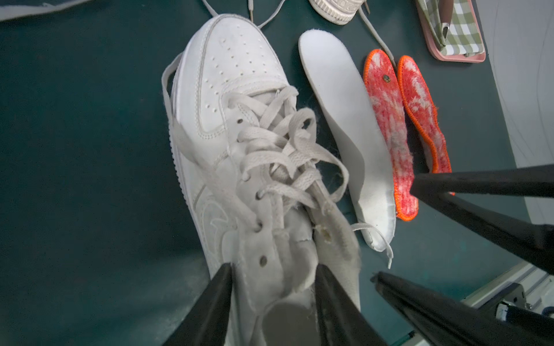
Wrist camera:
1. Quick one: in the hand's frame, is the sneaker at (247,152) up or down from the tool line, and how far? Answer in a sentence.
The TCP, moving up or down in the gripper's own frame to center on the sneaker at (247,152), needs to go 4.7 cm up.
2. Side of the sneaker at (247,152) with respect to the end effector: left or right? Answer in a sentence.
From the hand's current position, the sneaker at (247,152) is to the left.
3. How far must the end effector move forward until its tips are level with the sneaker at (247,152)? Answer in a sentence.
Along the tool axis, the sneaker at (247,152) sits beyond the tool tip by 3.8 cm.
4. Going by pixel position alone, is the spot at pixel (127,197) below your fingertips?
No.
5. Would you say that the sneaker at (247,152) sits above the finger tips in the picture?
Yes.
